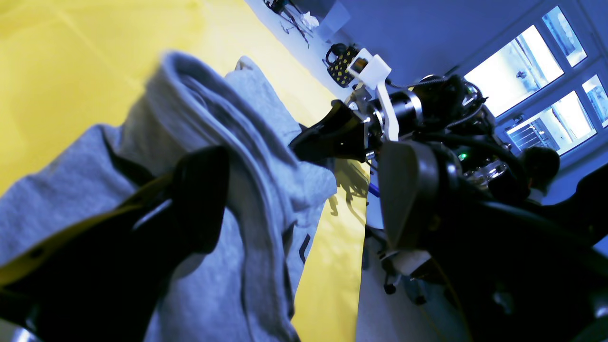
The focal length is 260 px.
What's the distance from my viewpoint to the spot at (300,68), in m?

0.579 meters.

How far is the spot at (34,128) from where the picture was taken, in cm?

15.6 centimeters.

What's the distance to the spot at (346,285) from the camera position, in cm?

28.1 centimeters.

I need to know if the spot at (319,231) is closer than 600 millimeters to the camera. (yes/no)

Yes.

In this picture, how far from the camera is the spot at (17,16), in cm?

17.9 centimeters.

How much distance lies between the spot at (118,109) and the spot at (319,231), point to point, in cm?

22.6 centimeters.

